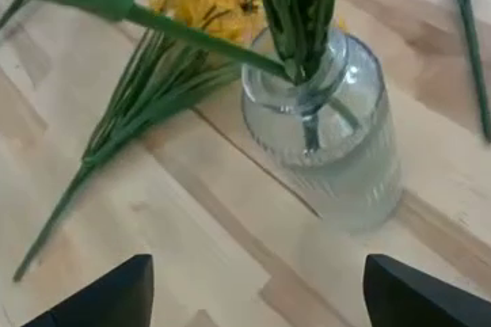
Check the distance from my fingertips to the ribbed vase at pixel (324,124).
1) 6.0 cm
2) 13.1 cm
1
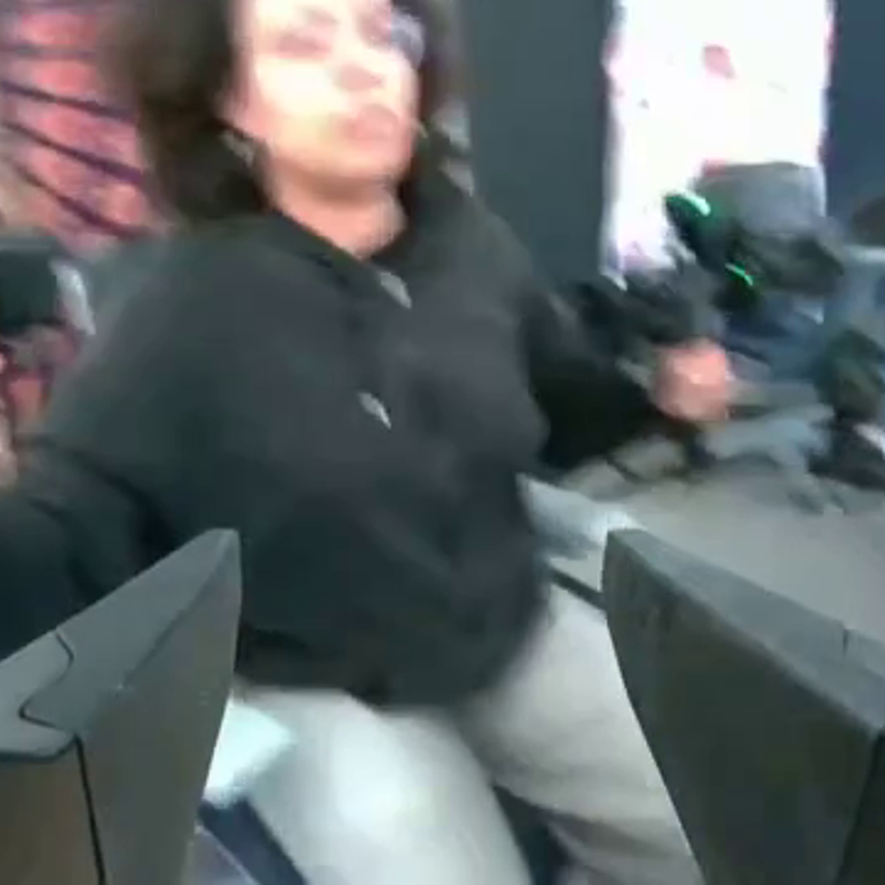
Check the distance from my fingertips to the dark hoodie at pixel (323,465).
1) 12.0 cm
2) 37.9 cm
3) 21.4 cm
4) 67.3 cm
2
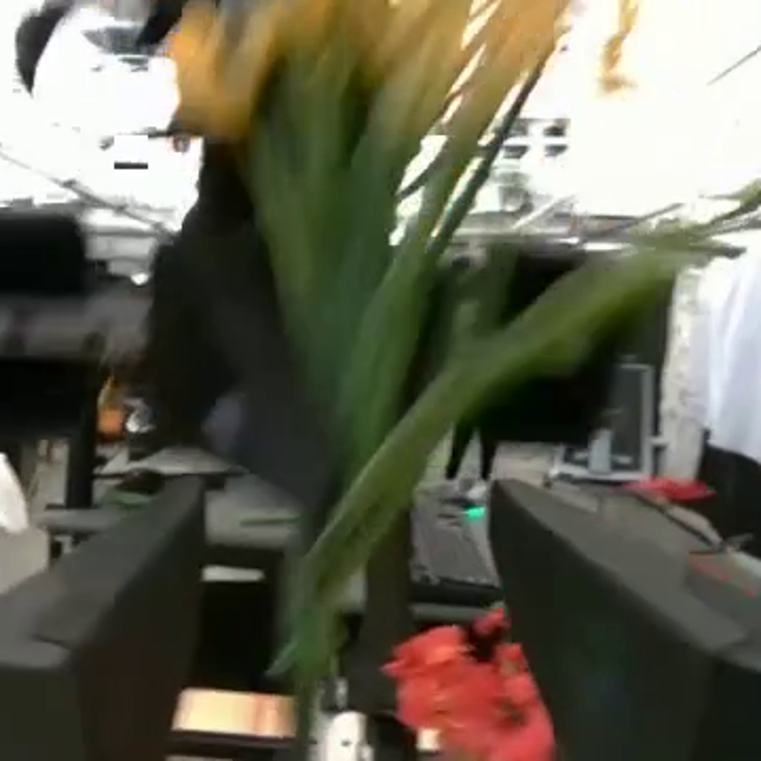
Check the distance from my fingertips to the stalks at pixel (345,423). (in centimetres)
1.8 cm
